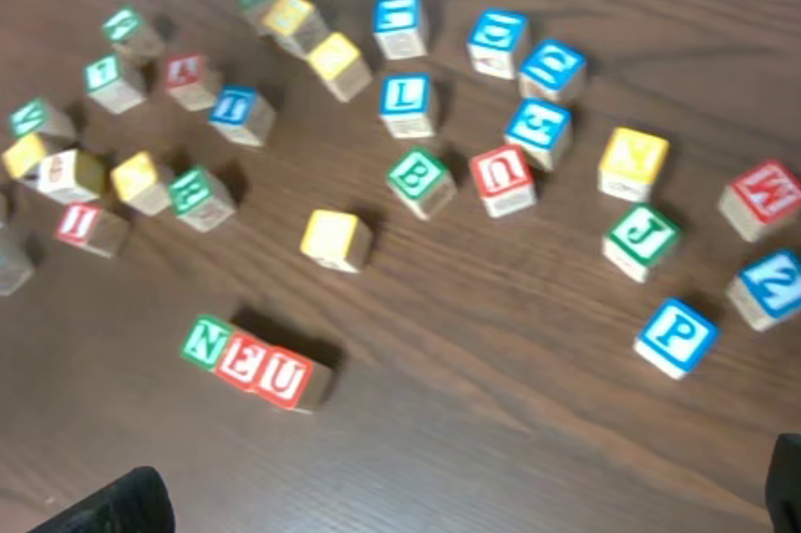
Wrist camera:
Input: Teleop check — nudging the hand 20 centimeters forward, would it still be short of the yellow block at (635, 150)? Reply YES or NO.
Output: YES
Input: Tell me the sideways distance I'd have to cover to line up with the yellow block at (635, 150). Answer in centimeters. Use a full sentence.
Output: I need to move sideways to line up with the yellow block at (635, 150), and the move is 10.6 centimeters to the right.
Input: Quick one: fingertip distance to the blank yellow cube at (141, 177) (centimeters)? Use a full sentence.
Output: From the fingertips, the distance to the blank yellow cube at (141, 177) comes to 41.5 centimeters.
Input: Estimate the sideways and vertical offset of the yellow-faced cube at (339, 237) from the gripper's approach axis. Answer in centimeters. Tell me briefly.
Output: Go 7.3 centimeters to the left and 5.3 centimeters down.
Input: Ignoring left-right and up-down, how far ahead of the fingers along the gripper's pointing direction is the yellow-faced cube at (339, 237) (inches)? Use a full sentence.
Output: The along-axis distance from the fingertips to the yellow-faced cube at (339, 237) works out to 11.0 inches.
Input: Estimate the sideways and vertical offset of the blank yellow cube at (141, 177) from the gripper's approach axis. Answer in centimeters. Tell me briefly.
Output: It's 22.7 centimeters to the left and 3.1 centimeters down.
